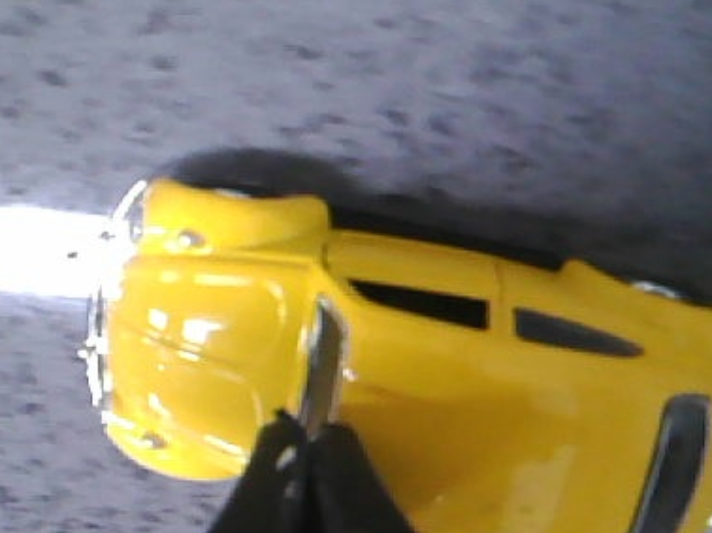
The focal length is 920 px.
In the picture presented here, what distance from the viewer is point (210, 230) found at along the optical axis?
12.7 centimetres

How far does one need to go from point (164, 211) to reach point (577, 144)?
0.064 metres

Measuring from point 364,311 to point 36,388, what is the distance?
0.227 feet

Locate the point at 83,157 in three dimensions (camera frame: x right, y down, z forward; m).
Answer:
(-0.044, -0.018, 0.148)

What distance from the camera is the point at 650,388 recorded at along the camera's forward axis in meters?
0.124

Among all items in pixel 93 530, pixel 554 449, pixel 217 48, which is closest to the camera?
pixel 554 449

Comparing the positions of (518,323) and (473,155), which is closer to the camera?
(518,323)

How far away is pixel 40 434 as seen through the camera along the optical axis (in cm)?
16.1

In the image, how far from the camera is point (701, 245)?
148mm

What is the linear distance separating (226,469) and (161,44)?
66mm

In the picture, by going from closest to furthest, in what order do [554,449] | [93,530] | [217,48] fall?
[554,449] < [217,48] < [93,530]

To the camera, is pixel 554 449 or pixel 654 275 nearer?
pixel 554 449

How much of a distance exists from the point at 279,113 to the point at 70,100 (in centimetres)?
3.4

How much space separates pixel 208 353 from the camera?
0.413 ft

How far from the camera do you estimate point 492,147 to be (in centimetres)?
14.6

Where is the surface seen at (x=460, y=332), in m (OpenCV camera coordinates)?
(0.014, 0.009, 0.121)

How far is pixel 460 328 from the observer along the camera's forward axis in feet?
0.396

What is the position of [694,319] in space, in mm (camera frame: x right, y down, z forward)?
(47, 7, 130)

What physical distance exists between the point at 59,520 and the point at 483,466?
8.4 cm

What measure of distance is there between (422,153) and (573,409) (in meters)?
0.047

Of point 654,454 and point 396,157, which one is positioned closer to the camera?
point 654,454

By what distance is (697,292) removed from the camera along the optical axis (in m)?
0.150

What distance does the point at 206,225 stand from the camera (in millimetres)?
127
